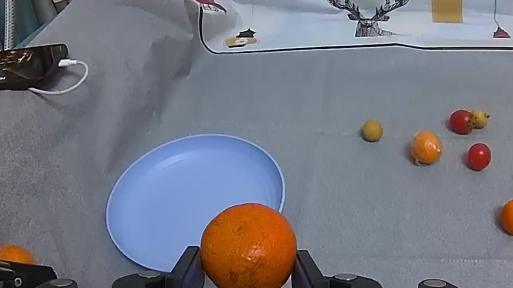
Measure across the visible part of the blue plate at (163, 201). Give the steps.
Real span ≈ 20.1 cm
Edge pixels: (110, 237), (267, 152)
Span in the image = √((267 - 110)² + (237 - 152)²) = 179 px
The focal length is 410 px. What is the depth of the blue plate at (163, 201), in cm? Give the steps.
Depth = focal length × real span / span in the image = 410 × 20.1 / 179 = 46.0 cm
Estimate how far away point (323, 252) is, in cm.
39.4
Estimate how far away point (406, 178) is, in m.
0.445
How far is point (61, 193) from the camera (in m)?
0.404
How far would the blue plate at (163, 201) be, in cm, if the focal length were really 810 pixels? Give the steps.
Depth = focal length × real span / span in the image = 810 × 20.1 / 179 = 91.0 cm
